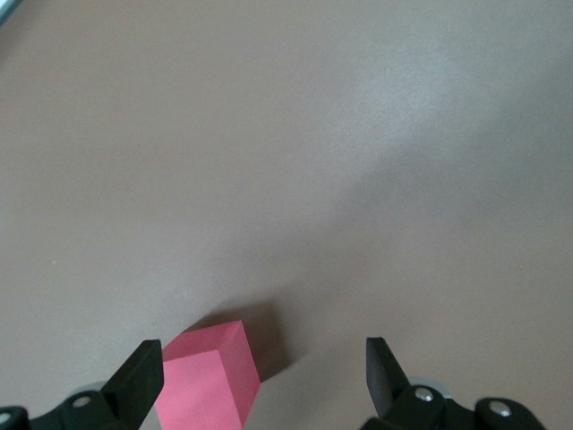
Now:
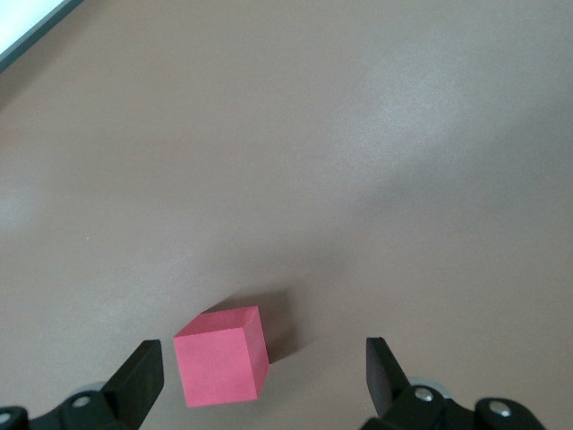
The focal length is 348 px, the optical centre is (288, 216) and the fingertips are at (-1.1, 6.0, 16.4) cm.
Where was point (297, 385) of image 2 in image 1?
[293, 404]
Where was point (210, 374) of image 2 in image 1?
[189, 404]
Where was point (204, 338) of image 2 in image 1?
[179, 364]
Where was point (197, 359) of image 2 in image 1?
[174, 389]
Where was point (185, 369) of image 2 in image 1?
[162, 400]
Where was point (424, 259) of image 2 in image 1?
[422, 251]
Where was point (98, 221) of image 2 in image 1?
[63, 242]
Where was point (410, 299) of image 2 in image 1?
[409, 298]
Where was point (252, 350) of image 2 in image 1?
[233, 373]
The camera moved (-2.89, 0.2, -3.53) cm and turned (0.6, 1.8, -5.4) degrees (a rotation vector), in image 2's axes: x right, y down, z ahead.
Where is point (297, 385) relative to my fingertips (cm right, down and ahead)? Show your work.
Match in image 1: (293, 404)
Lens distortion: small
With the camera's turn undone = (293, 404) rotated by (-0.6, -1.8, 5.4) degrees = (264, 408)
Shift in x = 264 - 297 = -33 px
Pixels from centre = 264 - 288 = -24 px
Depth = (focal length × move right - pixels from centre × move ahead) / shift = (348 × (-2.89) - (-24) × (-3.53)) / (-33) = (-1005.72 - 84.72) / (-33) = -1090.44 / (-33) = 33.0 cm
Right of the camera ≈ 0.9 cm
Down from the camera ≈ 16.2 cm
From the fingertips = (right, down, depth) - fingertips = (0.9, 16.2, 33.0) - (-1.1, 6.0, 16.4) = (2.0, 10.2, 16.6) cm
Would closing now pinch that exact spot? no
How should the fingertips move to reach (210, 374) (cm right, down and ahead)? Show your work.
Match in image 1: (189, 404)
Lens distortion: small
With the camera's turn undone = (189, 404) rotated by (-0.6, -1.8, 5.4) degrees = (159, 400)
Shift in x = 159 - 210 = -51 px
Pixels from centre = 159 - 288 = -129 px
Depth = (focal length × move right - pixels from centre × move ahead) / shift = (348 × (-2.89) - (-129) × (-3.53)) / (-51) = (-1005.72 - 455.37) / (-51) = -1461.09 / (-51) = 28.6 cm
Right of the camera = (x - centre x) × depth / focal length = (210 - 288) × 28.6 / 348 = -6.4 cm
Down from the camera = (y - centre y) × depth / focal length = (374 - 216) × 28.6 / 348 = 13.0 cm
From the fingertips = (right, down, depth) - fingertips = (-6.4, 13.0, 28.6) - (-1.1, 6.0, 16.4) = (-5.3, 7.0, 12.2) cm
Would closing now pinch that exact spot? no
